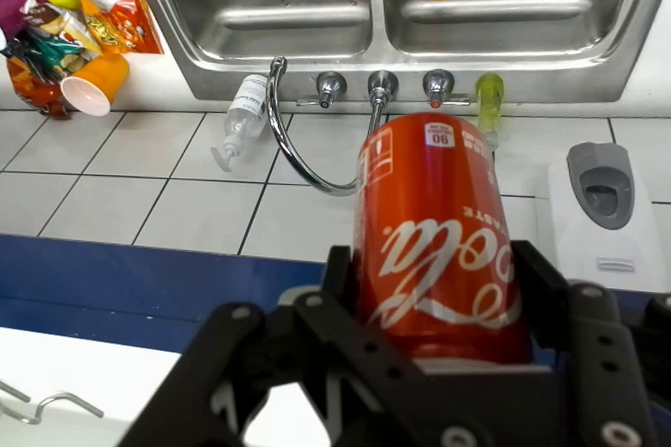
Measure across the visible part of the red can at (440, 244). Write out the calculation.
Physical span: about 5.2 cm
Edges: (353, 261), (508, 231)
Span in pixels = sqrt((508 - 353)^2 + (261 - 231)^2) = 158 px
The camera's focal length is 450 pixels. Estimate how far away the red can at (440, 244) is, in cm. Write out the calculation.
Depth = focal length * physical span / span in pixels = 450 * 5.2 / 158 = 14.8 cm
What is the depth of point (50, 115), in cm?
104.4
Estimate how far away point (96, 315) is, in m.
0.299
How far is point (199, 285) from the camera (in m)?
0.304
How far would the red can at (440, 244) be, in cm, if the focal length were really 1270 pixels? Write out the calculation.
Depth = focal length * physical span / span in pixels = 1270 * 5.2 / 158 = 41.8 cm
